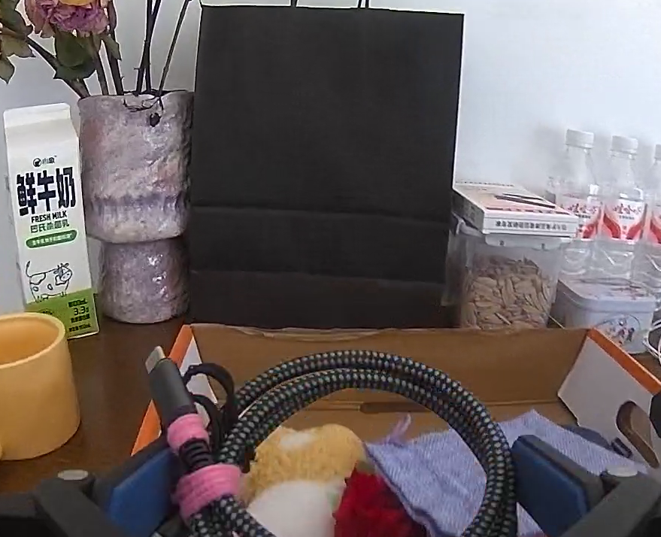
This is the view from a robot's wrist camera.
Q1. Which is closer to the camera if you compare the red box located at (605, 362) and the surface at (464, 83)?
A1. the red box located at (605, 362)

Q2. Depth of the plush toy located at (303, 464) from the viewer? No need to be exact.
A2. 28 centimetres

Q3. Can you tell how far the surface at (232, 59) is from the camera? No need to be exact.
A3. 51 centimetres

Q4. Estimate the camera's range to the surface at (477, 320). No need to be exact.
A4. 56 centimetres

Q5. What is the distance between the camera and the surface at (275, 19)? No need to be exact.
A5. 50 centimetres

